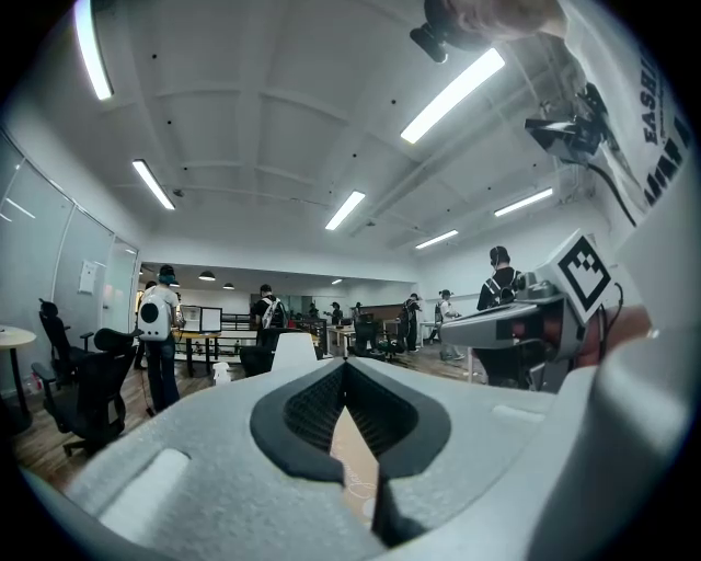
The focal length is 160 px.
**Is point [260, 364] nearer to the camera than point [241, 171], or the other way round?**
The closer one is point [260, 364].

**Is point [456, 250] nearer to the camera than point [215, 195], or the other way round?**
The closer one is point [215, 195].

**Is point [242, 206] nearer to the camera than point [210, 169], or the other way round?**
The closer one is point [210, 169].

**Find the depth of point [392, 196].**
Looks like 3.14 m.

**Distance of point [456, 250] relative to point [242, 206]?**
6.07 m

